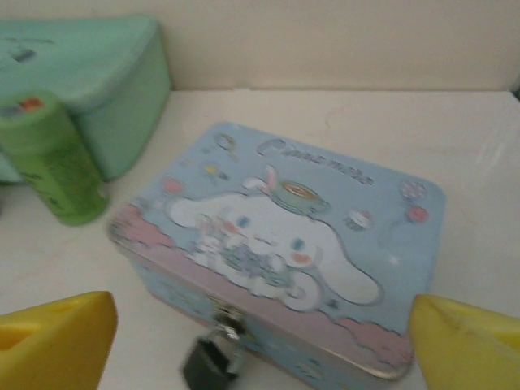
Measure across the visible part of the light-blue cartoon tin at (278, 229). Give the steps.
True size ≈ 14.2 cm
Edges: (244, 347), (303, 144)
Size in the image = sqrt((303 - 244)^2 + (347 - 144)^2) = 211 px
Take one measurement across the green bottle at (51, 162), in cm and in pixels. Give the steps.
True size ≈ 11.1 cm
Edges: (14, 96), (85, 222)
Size in the image = sqrt((85 - 14)^2 + (222 - 96)^2) = 145 px
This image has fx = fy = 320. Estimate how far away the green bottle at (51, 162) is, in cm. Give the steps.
Depth = focal length * true size / size in the image = 320 * 11.1 / 145 = 24.5 cm
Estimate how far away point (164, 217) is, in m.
0.189
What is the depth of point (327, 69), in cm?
44.8
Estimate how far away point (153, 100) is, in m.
0.376
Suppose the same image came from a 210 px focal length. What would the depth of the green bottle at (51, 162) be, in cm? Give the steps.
Depth = focal length * true size / size in the image = 210 * 11.1 / 145 = 16.1 cm
